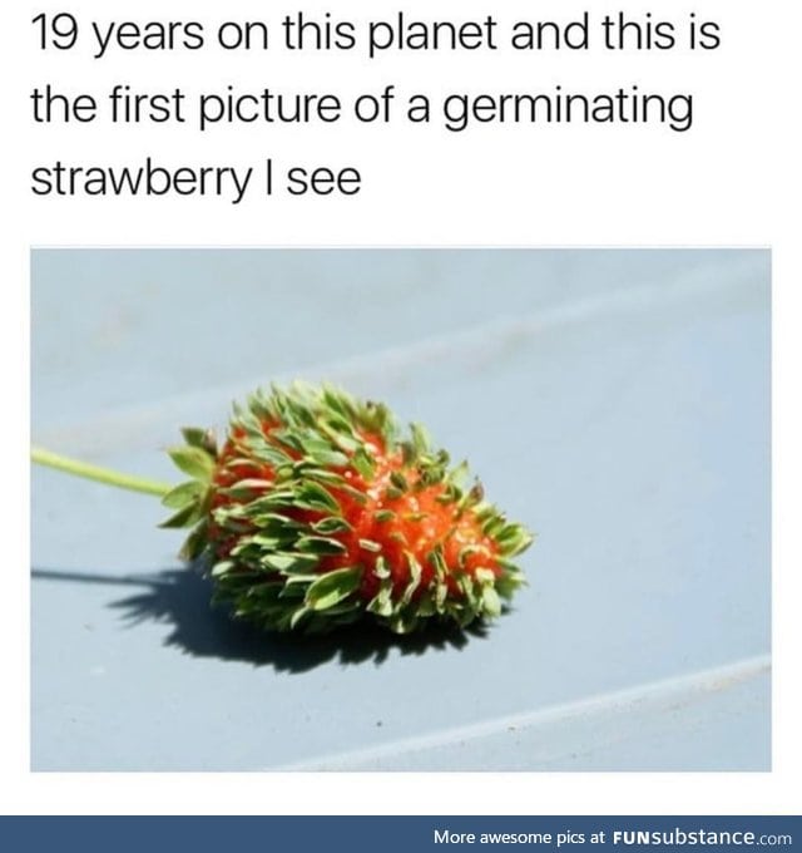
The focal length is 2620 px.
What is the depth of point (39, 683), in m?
0.274
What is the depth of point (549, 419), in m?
0.321
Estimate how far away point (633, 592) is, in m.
0.279
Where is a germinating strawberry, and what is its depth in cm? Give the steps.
Location: (340, 517)
Endpoints: (172, 457), (520, 572)
Apparent size = sqrt((520 - 172)**2 + (572 - 457)**2) = 367 px
Real size ~ 3.7 cm
Distance = focal length * real size / apparent size = 2620 * 3.7 / 367 = 26.4 cm
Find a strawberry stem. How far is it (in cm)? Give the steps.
Location: (98, 473)
Endpoints: (30, 454), (169, 491)
Apparent size = sqrt((169 - 30)**2 + (491 - 454)**2) = 144 px
Real size ~ 1.6 cm
Distance = focal length * real size / apparent size = 2620 * 1.6 / 144 = 29.1 cm
